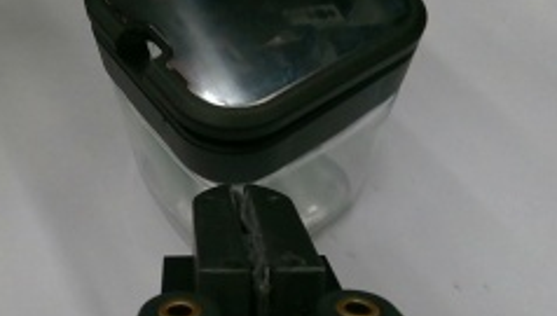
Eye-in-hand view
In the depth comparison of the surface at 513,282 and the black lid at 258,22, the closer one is the black lid at 258,22.
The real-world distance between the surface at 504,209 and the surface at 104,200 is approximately 157 mm.
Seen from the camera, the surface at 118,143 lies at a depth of 215 mm.
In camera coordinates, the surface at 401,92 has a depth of 242 mm.
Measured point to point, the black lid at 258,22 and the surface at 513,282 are 134 mm apart.
